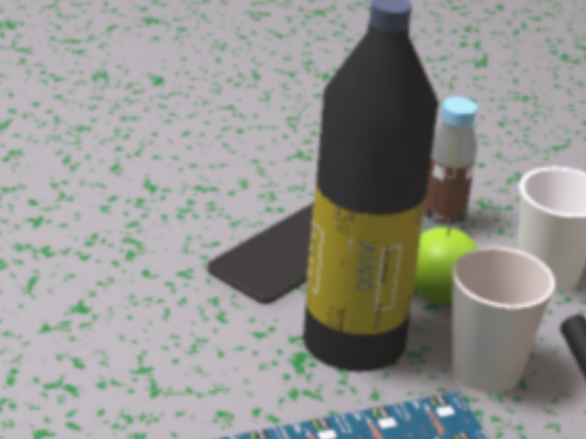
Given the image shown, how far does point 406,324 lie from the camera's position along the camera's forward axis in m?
1.23

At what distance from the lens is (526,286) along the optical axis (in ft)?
3.98

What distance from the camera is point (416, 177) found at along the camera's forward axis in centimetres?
113.2

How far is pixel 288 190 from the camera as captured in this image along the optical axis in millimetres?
1447

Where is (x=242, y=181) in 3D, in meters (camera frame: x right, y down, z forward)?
(-0.049, -0.037, 1.454)

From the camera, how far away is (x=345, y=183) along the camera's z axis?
1.13 meters

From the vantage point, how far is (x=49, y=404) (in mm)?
1167

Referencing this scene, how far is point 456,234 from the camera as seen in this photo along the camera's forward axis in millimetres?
1291

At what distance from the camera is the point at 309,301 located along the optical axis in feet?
3.99

